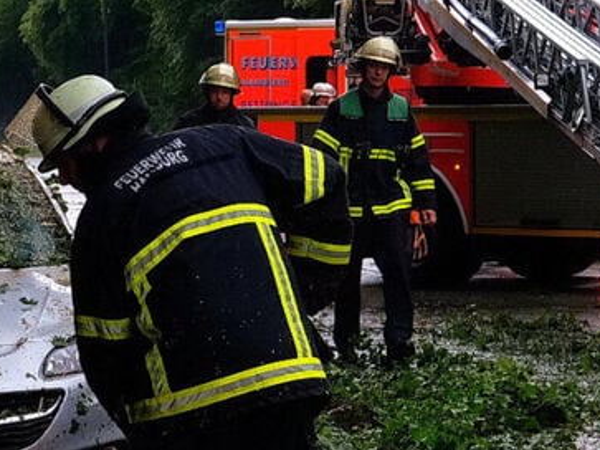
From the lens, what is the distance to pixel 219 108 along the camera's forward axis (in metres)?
11.5

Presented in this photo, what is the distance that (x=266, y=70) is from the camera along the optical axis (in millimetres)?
22038

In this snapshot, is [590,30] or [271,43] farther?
[271,43]

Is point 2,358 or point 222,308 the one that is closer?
point 222,308

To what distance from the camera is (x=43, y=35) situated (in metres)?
66.3

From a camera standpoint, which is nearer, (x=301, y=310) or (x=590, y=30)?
(x=301, y=310)

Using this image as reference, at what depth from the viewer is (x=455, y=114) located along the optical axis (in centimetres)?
1678

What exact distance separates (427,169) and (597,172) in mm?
4226

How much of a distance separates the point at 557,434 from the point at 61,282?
2.86 meters

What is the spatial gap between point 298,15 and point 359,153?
37941 millimetres

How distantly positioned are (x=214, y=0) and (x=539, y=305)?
38.4 meters

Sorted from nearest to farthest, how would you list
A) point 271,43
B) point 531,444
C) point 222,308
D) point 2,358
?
point 222,308 < point 2,358 < point 531,444 < point 271,43

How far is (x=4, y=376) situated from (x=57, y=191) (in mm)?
2474

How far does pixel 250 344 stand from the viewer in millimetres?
4842

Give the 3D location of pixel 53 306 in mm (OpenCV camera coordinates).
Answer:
(-955, 318, 7595)

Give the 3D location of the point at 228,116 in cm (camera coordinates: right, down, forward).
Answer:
(-41, -63, 1144)

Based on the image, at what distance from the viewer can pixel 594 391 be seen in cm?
1092

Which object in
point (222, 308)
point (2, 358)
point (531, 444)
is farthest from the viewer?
point (531, 444)

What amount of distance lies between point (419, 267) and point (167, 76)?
39755 millimetres

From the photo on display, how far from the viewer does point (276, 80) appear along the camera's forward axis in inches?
864

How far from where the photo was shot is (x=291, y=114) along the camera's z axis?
18474 millimetres

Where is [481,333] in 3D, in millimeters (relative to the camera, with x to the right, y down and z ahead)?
(1280, 762, 13706)

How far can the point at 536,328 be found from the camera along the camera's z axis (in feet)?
45.5
